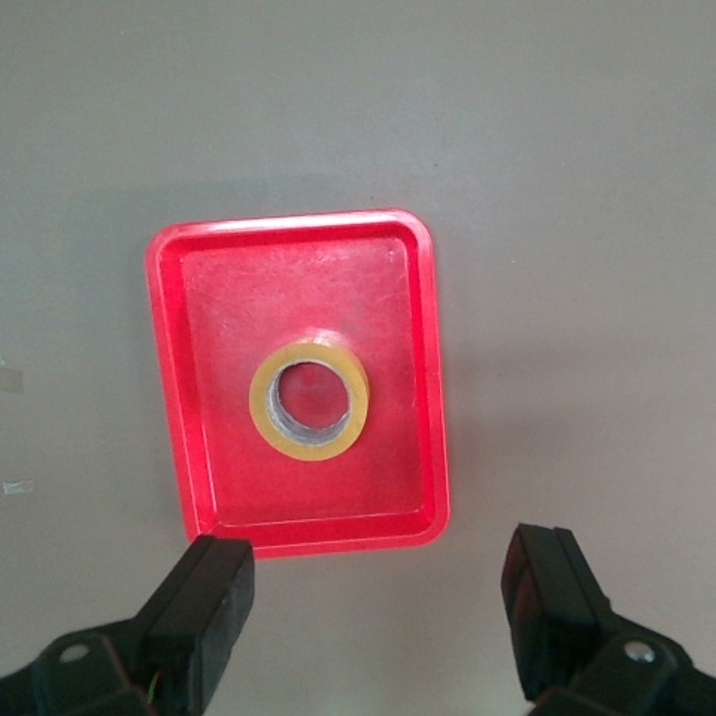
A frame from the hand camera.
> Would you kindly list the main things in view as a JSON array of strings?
["red tray", "roll of tape", "black gripper fingers", "grey surface"]
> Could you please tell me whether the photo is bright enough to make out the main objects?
Yes, it's bright enough
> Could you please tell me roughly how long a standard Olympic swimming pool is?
50 metres
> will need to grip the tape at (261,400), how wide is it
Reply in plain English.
11.0 cm
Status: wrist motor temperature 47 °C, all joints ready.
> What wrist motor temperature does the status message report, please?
47 °C
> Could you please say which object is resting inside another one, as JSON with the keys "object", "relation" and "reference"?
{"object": "roll of tape", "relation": "in", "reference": "red tray"}
